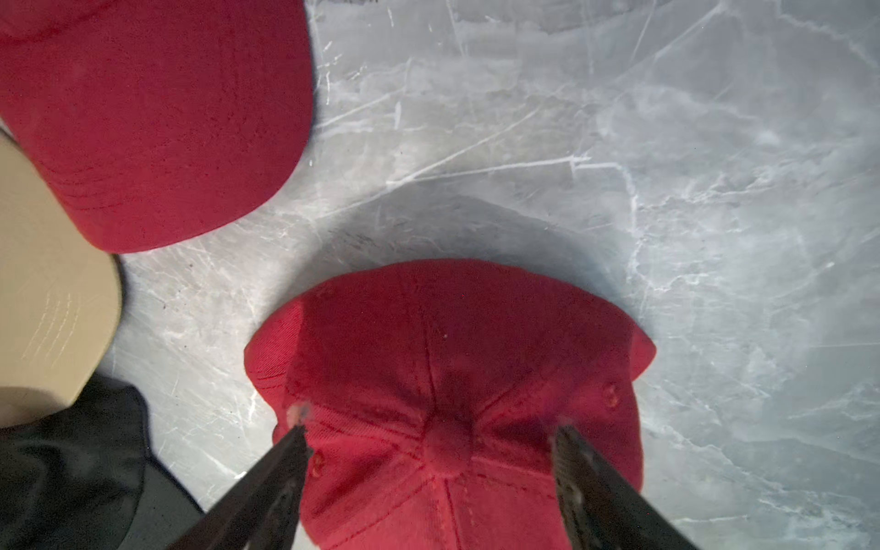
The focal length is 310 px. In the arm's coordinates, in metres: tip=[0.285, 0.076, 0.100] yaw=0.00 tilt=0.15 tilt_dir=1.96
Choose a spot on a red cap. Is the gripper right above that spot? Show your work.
Red cap: pixel (438, 360)
Where the gripper would land: (432, 444)
Error right in the image ≈ 0.001 m
Error up in the image ≈ 0.017 m
Image right, in the arm's axes = (cos(yaw), sin(yaw)) = (cos(0.00), sin(0.00)) = (1.000, 0.000)
Image up, in the arm's axes = (-sin(yaw), cos(yaw)) = (0.000, 1.000)
Move = error right × image right + error up × image up = 0.001 × (1.000, 0.000) + 0.017 × (0.000, 1.000) = (0.001, 0.017) m
Target = tip + move = (0.285, 0.076) + (0.001, 0.017) = (0.286, 0.093) m
Length of the move = √(0.001² + 0.017²) = 0.017 m
Lined up (within 0.02 m)? 0.017 < 0.02, so yes
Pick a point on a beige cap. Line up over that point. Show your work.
Beige cap: pixel (78, 294)
Where the gripper would land: (432, 444)
Error right in the image ≈ -0.208 m
Error up in the image ≈ 0.009 m
Image right, in the arm's axes = (cos(yaw), sin(yaw)) = (cos(0.00), sin(0.00)) = (1.000, 0.000)
Image up, in the arm's axes = (-sin(yaw), cos(yaw)) = (0.000, 1.000)
Move = error right × image right + error up × image up = -0.208 × (1.000, 0.000) + 0.009 × (0.000, 1.000) = (-0.208, 0.009) m
Target = tip + move = (0.285, 0.076) + (-0.208, 0.009) = (0.077, 0.085) m
Length of the move = √((-0.208)² + 0.009²) = 0.208 m
Lined up before moving (within 0.02 m)? 0.208 ≥ 0.02, so no
